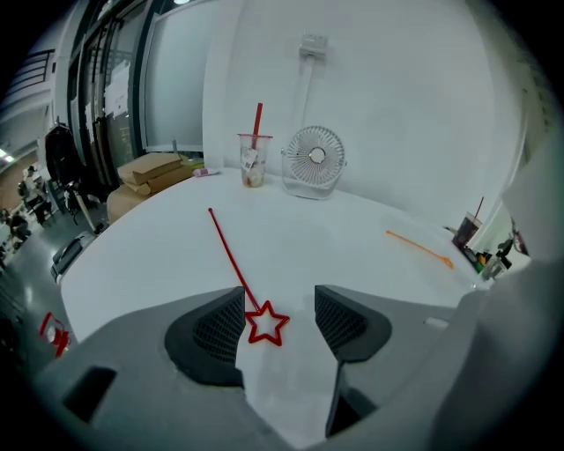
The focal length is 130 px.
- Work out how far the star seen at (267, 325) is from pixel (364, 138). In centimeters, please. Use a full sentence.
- The estimated distance from pixel (364, 138) to the star seen at (267, 325) is 59.3 centimeters.
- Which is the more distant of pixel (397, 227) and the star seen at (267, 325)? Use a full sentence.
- Between pixel (397, 227) and the star seen at (267, 325), the more distant from the lens is pixel (397, 227).
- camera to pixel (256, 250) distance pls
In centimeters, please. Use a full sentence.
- The z-distance from the camera to pixel (256, 250) is 19.0 centimeters.
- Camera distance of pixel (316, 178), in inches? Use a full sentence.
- Seen from the camera, pixel (316, 178) lies at a depth of 12.5 inches.
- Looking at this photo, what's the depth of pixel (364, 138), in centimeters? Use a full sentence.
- The distance between the lens and pixel (364, 138) is 40.0 centimeters.
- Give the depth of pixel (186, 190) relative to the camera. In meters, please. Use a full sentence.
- Looking through the camera, pixel (186, 190) is about 0.312 meters away.
